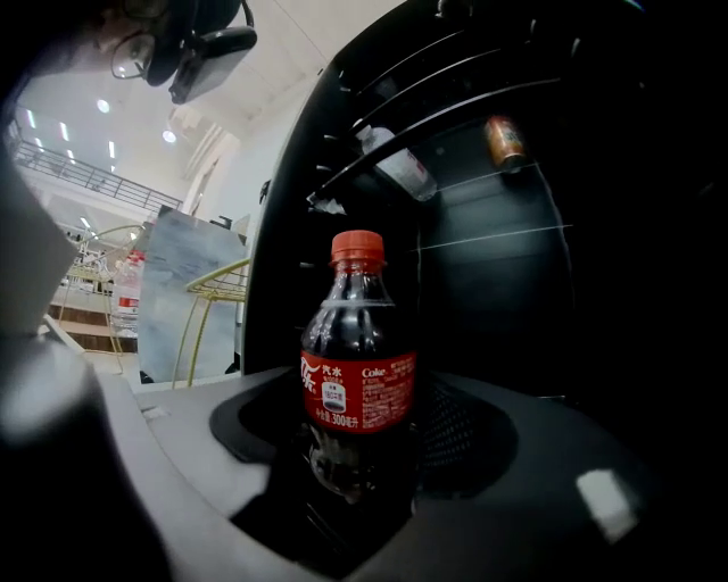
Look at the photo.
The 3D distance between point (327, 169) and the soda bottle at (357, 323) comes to 0.227 m.
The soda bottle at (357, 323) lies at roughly 0.067 m from the camera.
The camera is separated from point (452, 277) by 0.307 m.
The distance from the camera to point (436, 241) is 0.335 m.
